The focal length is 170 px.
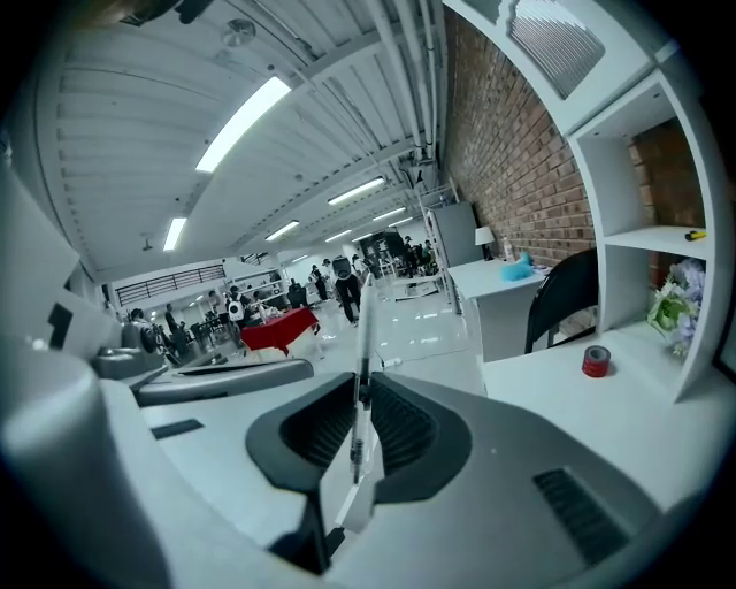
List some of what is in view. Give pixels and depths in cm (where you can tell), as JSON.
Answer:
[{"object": "thin white pen", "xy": [362, 334], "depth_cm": 11.6}, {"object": "red tape roll", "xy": [593, 360]}]

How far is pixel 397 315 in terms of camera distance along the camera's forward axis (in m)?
3.09

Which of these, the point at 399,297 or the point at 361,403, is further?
the point at 399,297

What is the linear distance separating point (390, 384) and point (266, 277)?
4.47m

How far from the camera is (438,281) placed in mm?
3537

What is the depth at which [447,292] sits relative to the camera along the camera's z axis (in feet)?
8.87

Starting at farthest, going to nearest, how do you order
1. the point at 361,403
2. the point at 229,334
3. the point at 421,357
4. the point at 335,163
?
1. the point at 229,334
2. the point at 335,163
3. the point at 421,357
4. the point at 361,403

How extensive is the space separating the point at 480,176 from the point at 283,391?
7.102 ft

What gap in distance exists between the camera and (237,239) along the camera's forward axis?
12.711 feet

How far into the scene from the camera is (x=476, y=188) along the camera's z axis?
1.63 metres

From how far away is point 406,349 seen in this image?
1.93 meters

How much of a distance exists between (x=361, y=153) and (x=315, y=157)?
0.79 m

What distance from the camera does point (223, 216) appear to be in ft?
8.60

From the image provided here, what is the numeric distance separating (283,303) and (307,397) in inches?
161.74

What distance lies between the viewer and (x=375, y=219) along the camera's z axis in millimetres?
3840

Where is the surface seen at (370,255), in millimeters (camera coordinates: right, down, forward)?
(134, -747, 4087)

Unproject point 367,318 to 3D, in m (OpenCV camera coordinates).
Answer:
(0.001, 0.021, 0.118)

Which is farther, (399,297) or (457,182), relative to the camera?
(399,297)
